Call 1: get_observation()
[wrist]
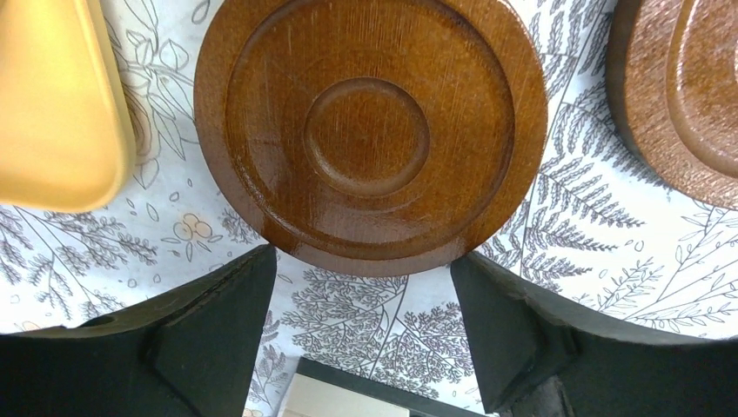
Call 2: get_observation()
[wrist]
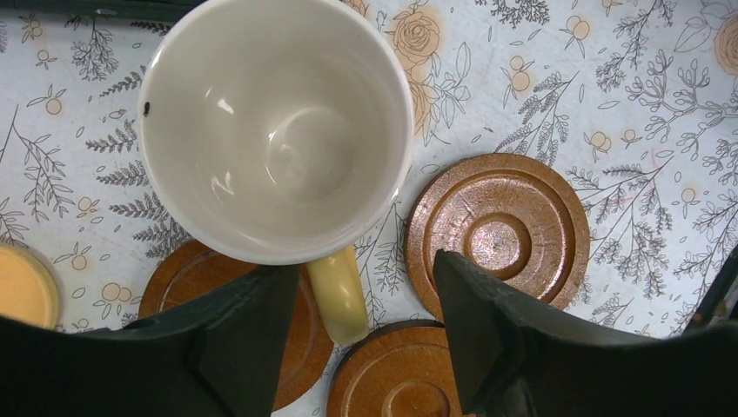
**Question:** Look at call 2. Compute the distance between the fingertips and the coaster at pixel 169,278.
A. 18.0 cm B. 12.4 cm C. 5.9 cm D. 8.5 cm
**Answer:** B

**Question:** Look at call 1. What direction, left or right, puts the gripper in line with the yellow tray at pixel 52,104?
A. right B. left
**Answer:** B

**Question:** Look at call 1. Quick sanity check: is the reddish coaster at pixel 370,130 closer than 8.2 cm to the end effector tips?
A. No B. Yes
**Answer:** B

